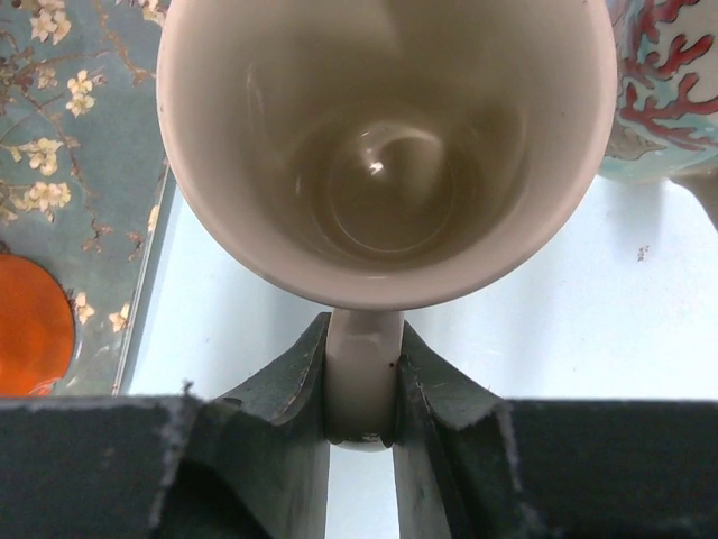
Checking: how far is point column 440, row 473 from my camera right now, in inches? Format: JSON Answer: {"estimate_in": 2.5}
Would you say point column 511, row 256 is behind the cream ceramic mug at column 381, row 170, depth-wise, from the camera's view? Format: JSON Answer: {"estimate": false}
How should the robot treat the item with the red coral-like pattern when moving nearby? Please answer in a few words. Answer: Gently, avoiding any knocks.
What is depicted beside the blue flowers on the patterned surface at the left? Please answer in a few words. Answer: The flowers are cream or yellowish, not blue; brown branches accompany them.
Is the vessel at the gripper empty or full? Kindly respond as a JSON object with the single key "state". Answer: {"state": "empty"}
